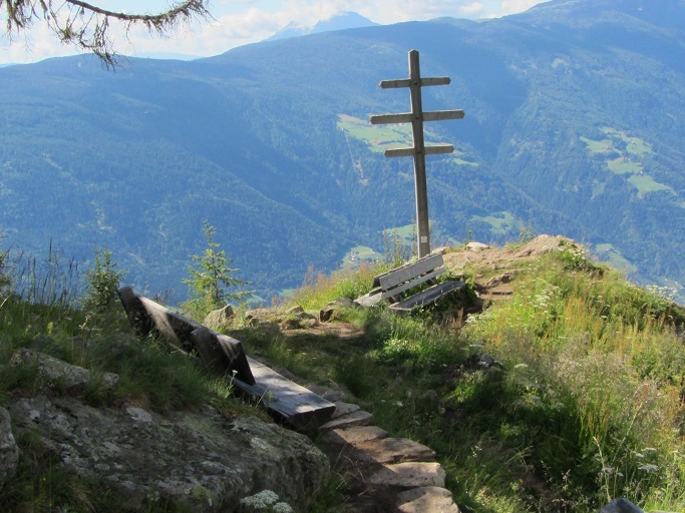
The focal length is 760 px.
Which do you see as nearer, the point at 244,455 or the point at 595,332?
the point at 244,455

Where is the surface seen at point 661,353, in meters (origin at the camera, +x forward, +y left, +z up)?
(9.52, -3.93, -1.19)

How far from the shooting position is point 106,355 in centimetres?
493

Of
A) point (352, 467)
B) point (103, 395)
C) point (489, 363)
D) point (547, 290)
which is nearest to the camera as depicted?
point (103, 395)

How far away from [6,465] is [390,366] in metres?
5.54

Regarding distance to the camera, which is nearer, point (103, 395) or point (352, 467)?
point (103, 395)

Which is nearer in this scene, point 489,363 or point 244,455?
point 244,455

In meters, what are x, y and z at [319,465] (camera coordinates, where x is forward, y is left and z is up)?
(4.80, 0.14, -1.29)

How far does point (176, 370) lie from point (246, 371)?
2.56ft

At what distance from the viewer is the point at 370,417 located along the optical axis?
650cm

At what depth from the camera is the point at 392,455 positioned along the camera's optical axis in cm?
586

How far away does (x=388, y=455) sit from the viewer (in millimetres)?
5858

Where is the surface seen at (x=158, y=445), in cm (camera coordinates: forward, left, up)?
(414, 98, -101)

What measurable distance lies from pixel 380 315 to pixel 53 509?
711 centimetres

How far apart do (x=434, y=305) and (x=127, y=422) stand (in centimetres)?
823

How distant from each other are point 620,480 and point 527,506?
0.92 metres

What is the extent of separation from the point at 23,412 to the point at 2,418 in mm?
408

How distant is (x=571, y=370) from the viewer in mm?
7544

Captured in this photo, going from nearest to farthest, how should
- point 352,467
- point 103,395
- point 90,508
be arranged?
point 90,508 → point 103,395 → point 352,467

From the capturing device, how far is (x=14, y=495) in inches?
131

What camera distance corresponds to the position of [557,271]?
12.9 metres

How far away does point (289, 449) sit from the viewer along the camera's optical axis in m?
4.74

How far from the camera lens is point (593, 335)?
1007cm
